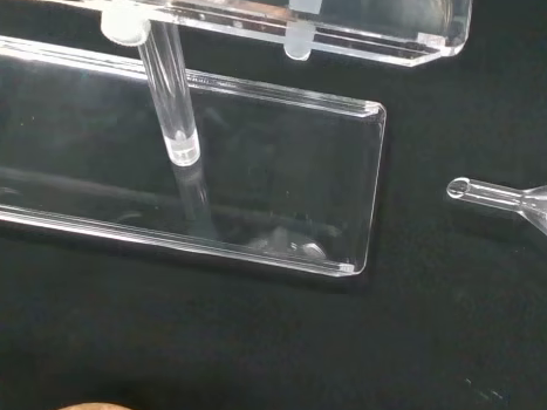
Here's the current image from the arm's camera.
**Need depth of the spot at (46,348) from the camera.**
33 cm.

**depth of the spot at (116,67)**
38 cm.

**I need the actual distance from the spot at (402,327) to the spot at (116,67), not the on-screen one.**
20 cm.

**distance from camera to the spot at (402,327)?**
34 cm.

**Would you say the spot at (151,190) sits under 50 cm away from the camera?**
Yes.

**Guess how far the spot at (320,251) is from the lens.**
35 cm.

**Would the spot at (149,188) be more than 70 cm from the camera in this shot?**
No.

